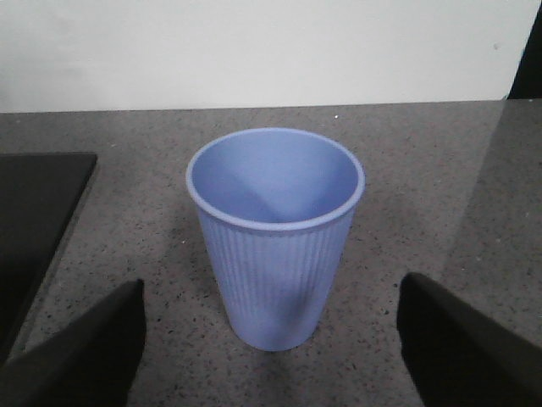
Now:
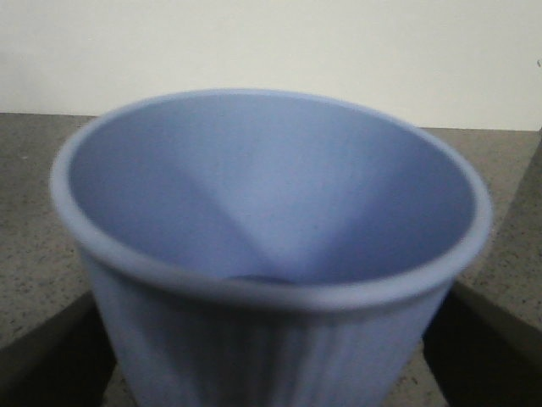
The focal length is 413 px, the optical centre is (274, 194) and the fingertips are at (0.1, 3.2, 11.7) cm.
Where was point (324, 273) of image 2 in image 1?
[299, 217]
